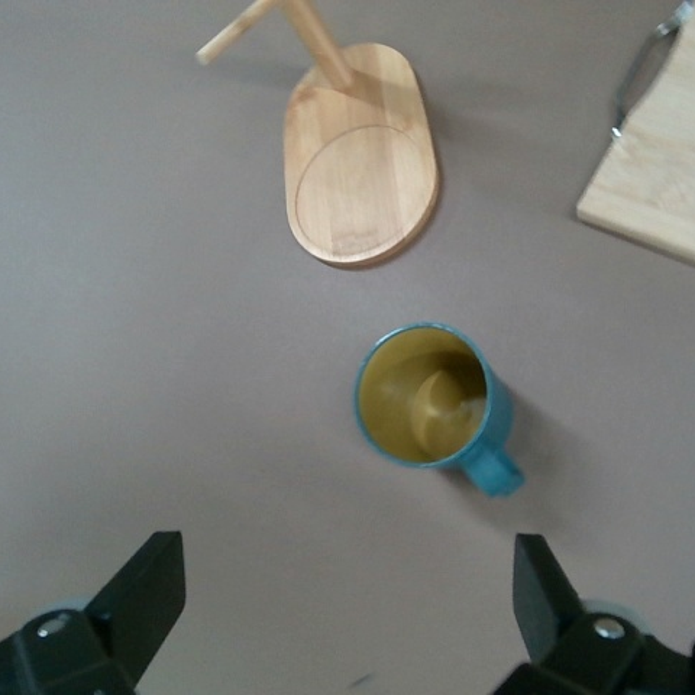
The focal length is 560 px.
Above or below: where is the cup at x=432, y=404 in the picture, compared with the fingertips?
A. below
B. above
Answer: B
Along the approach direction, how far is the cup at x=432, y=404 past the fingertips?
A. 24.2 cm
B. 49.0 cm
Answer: A
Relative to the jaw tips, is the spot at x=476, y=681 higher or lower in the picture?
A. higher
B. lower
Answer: B
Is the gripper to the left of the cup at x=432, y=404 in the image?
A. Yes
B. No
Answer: A
